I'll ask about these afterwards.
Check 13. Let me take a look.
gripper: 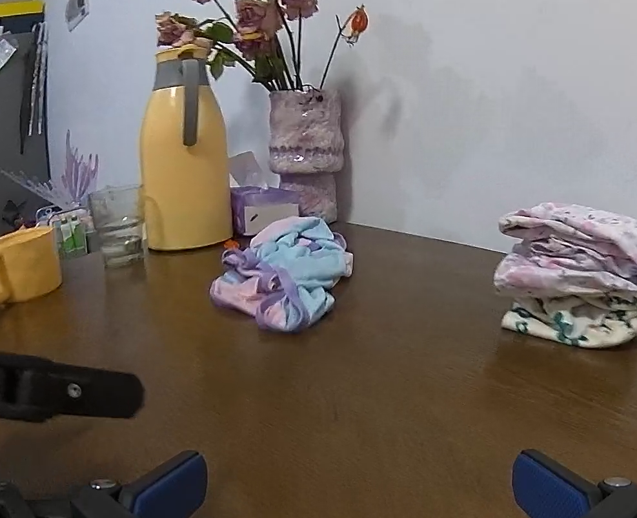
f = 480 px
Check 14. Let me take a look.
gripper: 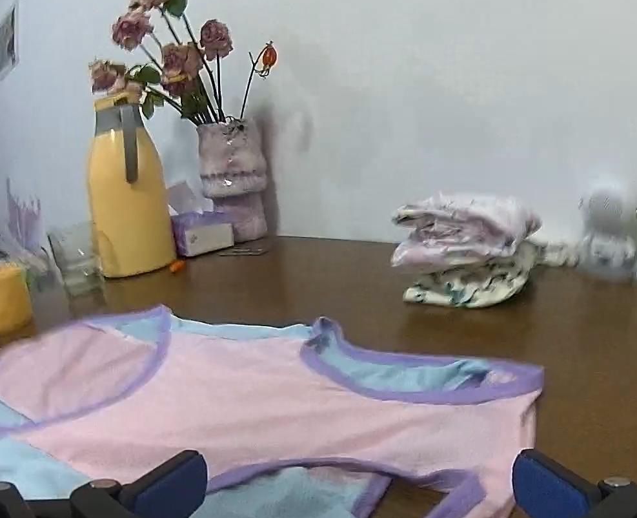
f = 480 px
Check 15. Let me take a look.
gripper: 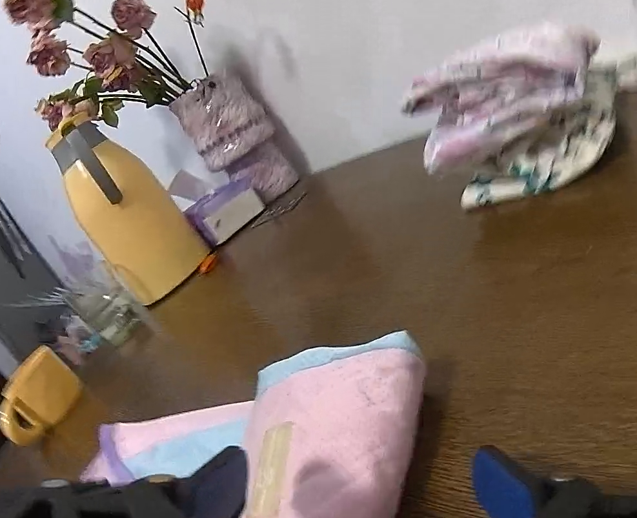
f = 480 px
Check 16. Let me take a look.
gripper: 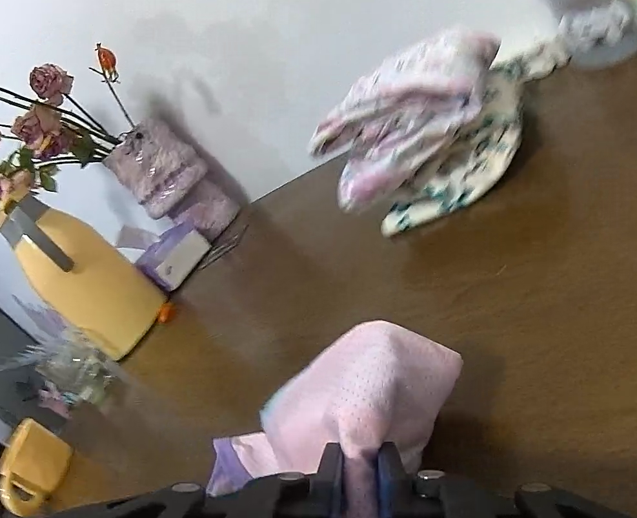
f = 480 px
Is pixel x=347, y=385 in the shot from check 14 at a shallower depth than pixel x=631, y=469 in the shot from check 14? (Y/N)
N
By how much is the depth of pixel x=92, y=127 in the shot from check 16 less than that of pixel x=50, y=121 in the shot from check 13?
70.3 inches
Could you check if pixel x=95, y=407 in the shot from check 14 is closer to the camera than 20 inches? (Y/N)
Y
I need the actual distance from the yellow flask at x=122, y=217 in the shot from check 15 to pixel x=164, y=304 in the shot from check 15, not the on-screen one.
5.6 inches
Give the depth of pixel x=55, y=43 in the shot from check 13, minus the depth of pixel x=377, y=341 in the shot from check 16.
82.6 inches
